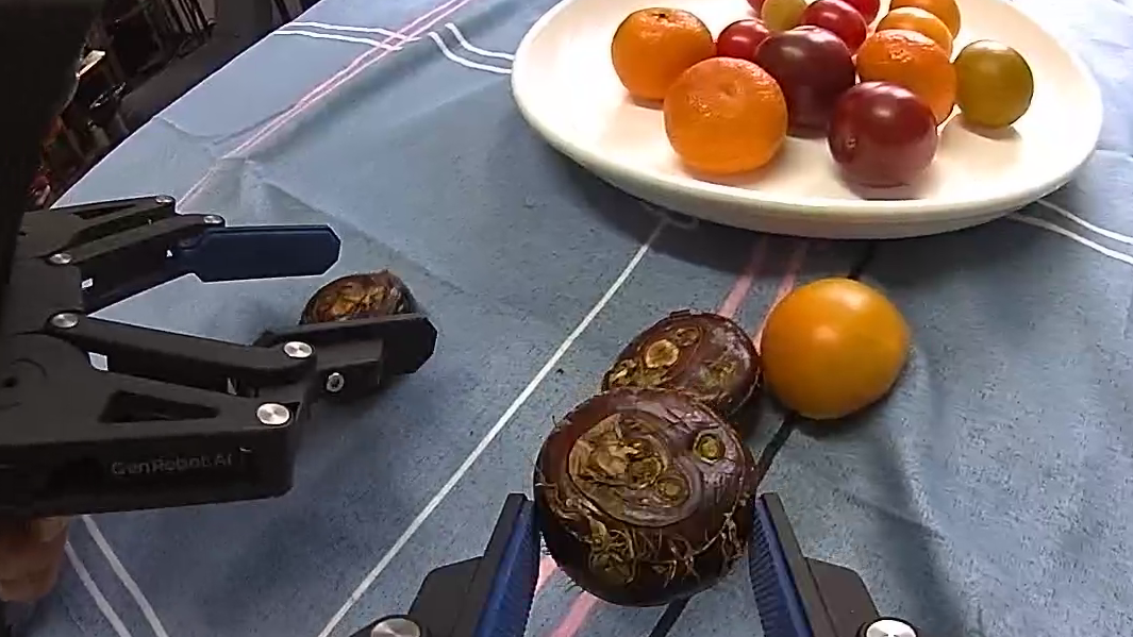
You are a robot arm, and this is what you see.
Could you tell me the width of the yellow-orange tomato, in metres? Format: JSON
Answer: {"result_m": 0.040}
